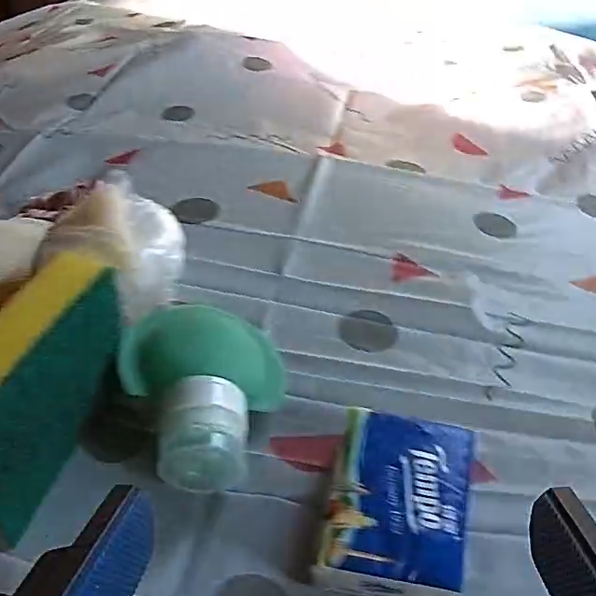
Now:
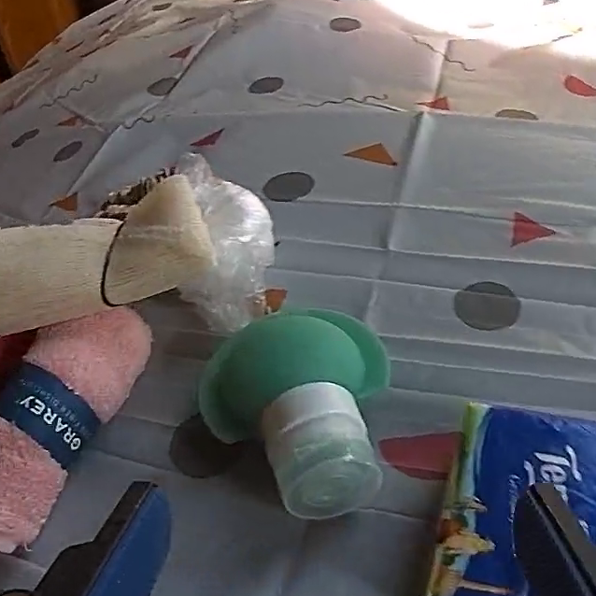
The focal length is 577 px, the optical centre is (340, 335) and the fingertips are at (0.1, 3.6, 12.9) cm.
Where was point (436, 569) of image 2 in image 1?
[327, 540]
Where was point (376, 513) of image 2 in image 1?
[262, 497]
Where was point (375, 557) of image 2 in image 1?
[265, 533]
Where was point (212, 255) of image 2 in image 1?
[134, 261]
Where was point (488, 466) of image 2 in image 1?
[369, 458]
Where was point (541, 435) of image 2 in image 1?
[415, 436]
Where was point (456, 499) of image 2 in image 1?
[342, 483]
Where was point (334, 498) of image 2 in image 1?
[202, 476]
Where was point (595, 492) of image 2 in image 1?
[460, 484]
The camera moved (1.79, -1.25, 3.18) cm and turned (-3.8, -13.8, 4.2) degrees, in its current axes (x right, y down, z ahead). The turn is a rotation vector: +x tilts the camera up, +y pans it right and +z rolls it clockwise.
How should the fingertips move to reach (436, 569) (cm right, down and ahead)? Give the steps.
In image 1: (327, 540)
Lens distortion: too large to triangulate
Estimated depth ≈ 16.1 cm
Right of the camera ≈ 2.9 cm
Down from the camera ≈ 7.0 cm
Offset = (right, down, depth) - fingertips = (2.9, 7.0, 16.1) - (0.1, 3.6, 12.9) = (2.8, 3.4, 3.2) cm
Between the fingers? no
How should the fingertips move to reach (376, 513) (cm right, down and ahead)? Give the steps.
In image 1: (262, 497)
Lens distortion: small
Corrected for the turn = (262, 497) rotated by (3.8, 13.8, -4.2) degrees = (412, 456)
Disparity in y = 456 - 513 = -57 px
Pixels from centre = 456 - 335 = 121 px
Depth = (focal length * move down - pixels from centre * move ahead) / disparity = (577 * (-1.25) - 121 * 3.18) / (-57) = (-721.25 - 384.78) / (-57) = -1106.03 / (-57) = 19.4 cm
Right of the camera ≈ 1.3 cm
Down from the camera ≈ 6.2 cm
Offset = (right, down, depth) - fingertips = (1.3, 6.2, 19.4) - (0.1, 3.6, 12.9) = (1.2, 2.6, 6.5) cm
Between the fingers? no
